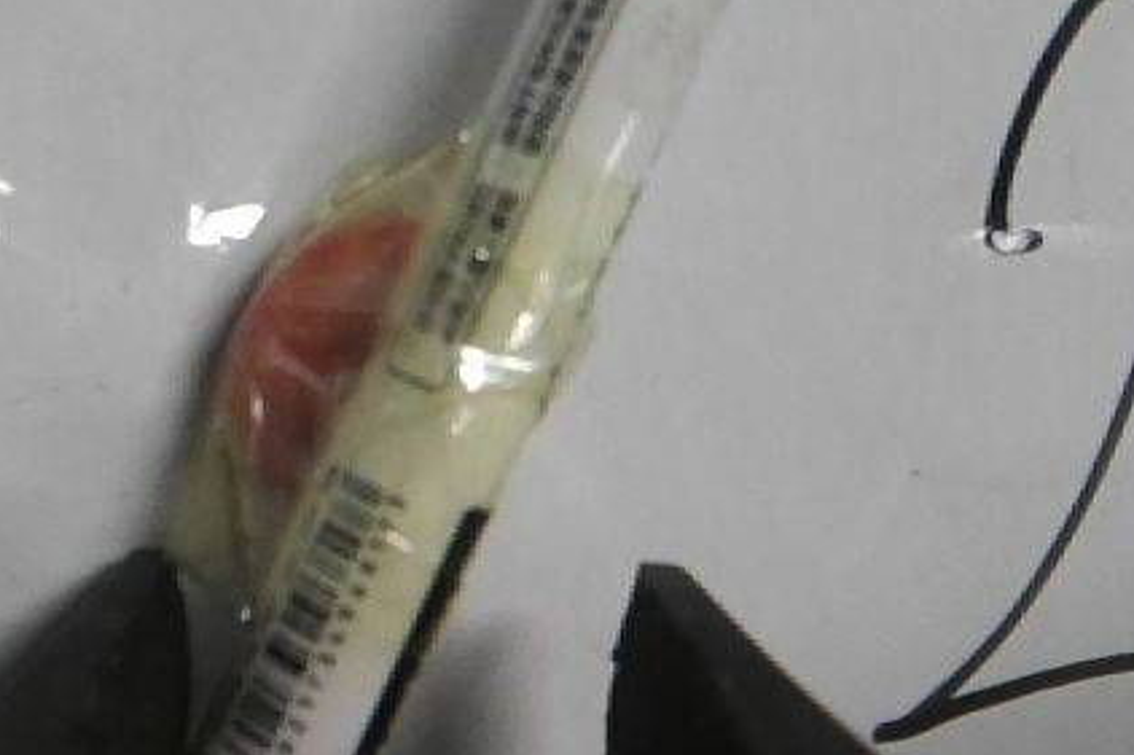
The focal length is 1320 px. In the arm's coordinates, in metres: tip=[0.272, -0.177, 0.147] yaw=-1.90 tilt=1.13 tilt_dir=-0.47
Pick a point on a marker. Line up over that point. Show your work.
Marker: at (485, 278)
Where the gripper would land: (399, 654)
Offset right in the image ≈ -0.005 m, ignoring height (the point only appears right of the landing spot because of the viewpoint)
Offset up in the image ≈ 0.013 m
Image right, in the arm's axes = (cos(yaw), sin(yaw)) = (cos(-1.90), sin(-1.90)) = (-0.323, -0.946)
Image up, in the arm's axes = (-sin(yaw), cos(yaw)) = (0.946, -0.323)
Move = offset right × image right + offset up × image up = -0.005 × (-0.323, -0.946) + 0.013 × (0.946, -0.323) = (0.014, 0.001) m
New position = tip + move = (0.272, -0.177) + (0.014, 0.001) = (0.286, -0.176) m
Length of the move = √(0.014² + 0.001²) = 0.014 m
Lined up before the move (within 0.02 m)? 0.014 < 0.02, so yes
